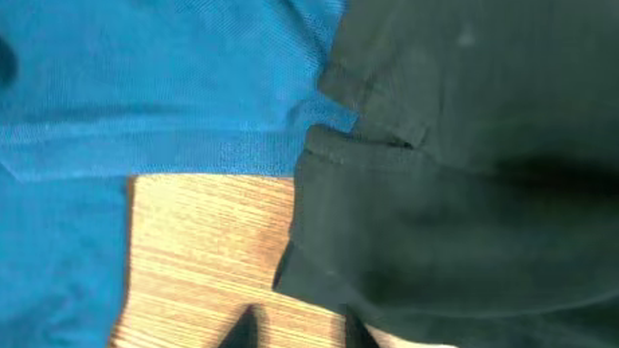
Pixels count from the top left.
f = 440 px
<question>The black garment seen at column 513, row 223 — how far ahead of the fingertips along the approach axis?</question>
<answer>2.9 in</answer>
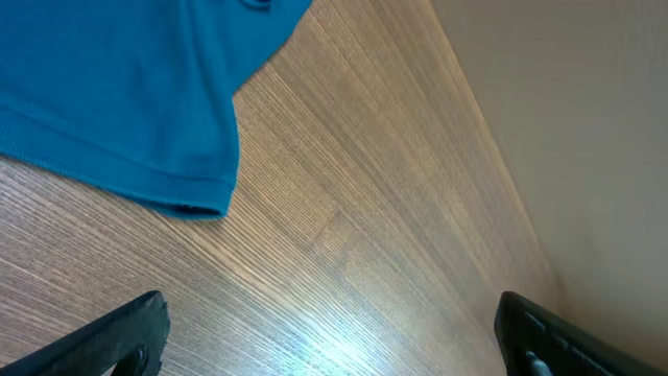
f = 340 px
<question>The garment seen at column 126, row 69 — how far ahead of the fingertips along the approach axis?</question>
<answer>4.8 in</answer>
